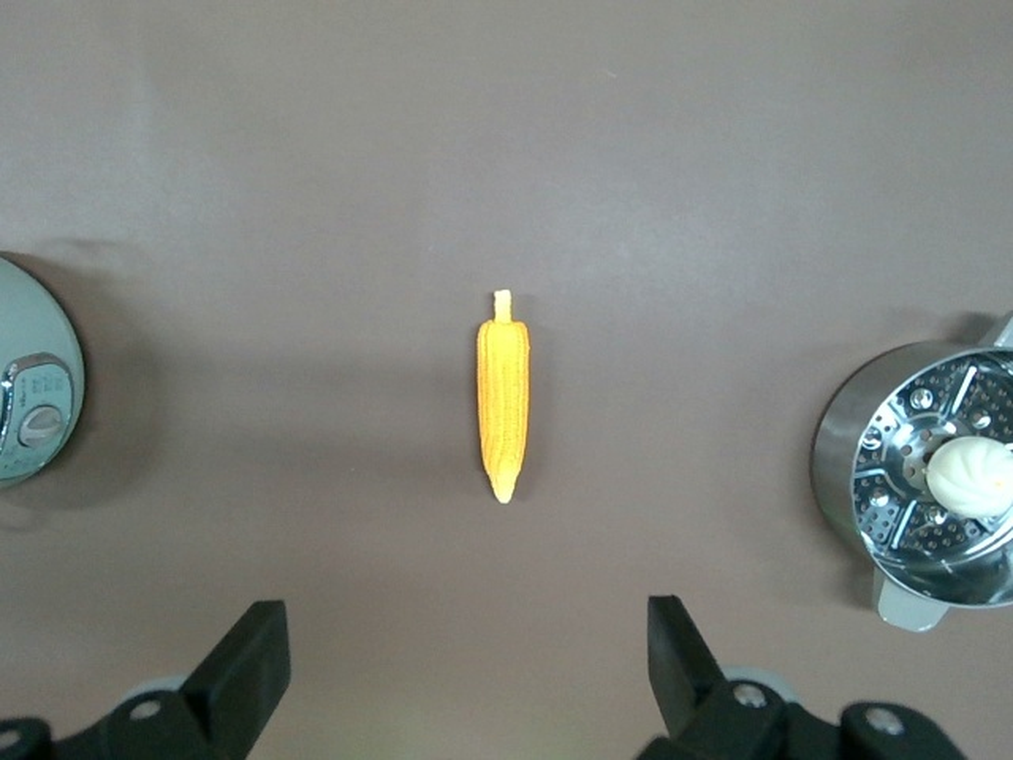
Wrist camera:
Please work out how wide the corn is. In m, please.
0.051 meters or so.

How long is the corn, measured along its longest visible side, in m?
About 0.209 meters.

